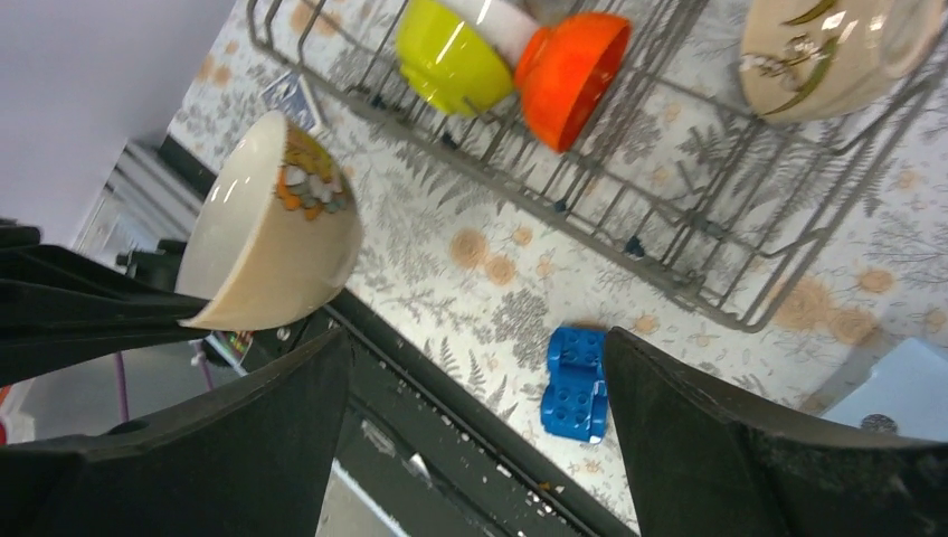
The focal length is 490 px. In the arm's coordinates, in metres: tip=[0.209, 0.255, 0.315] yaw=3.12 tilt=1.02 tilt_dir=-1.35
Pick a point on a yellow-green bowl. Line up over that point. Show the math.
Yellow-green bowl: pixel (455, 72)
Going straight down, the gripper lands at: (600, 325)
Gap right in the picture ≈ -0.090 m
Gap up in the picture ≈ 0.197 m
Picture right, in the arm's axes = (cos(yaw), sin(yaw)) = (cos(3.12), sin(3.12)) = (-1.000, 0.022)
Picture up, in the arm's axes = (-sin(yaw), cos(yaw)) = (-0.022, -1.000)
Move = gap right * picture right + gap up * picture up = -0.090 * (-1.000, 0.022) + 0.197 * (-0.022, -1.000) = (0.086, -0.199) m
New position = tip + move = (0.209, 0.255) + (0.086, -0.199) = (0.295, 0.056) m
Distance to move = sqrt(0.086^2 + (-0.199)^2) = 0.217 m
Lined up before the move (within 0.02 m)? 0.217 >= 0.02, so no
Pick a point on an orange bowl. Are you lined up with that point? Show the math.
Orange bowl: pixel (570, 62)
Going straight down, the gripper lands at: (600, 325)
Gap right in the picture ≈ 0.000 m
Gap up in the picture ≈ 0.184 m
Picture right, in the arm's axes = (cos(yaw), sin(yaw)) = (cos(3.12), sin(3.12)) = (-1.000, 0.022)
Picture up, in the arm's axes = (-sin(yaw), cos(yaw)) = (-0.022, -1.000)
Move = gap right * picture right + gap up * picture up = 0.000 * (-1.000, 0.022) + 0.184 * (-0.022, -1.000) = (-0.004, -0.184) m
New position = tip + move = (0.209, 0.255) + (-0.004, -0.184) = (0.205, 0.071) m
Distance to move = sqrt((-0.004)^2 + (-0.184)^2) = 0.184 m
Lined up (within 0.02 m)? 0.184 >= 0.02, so no
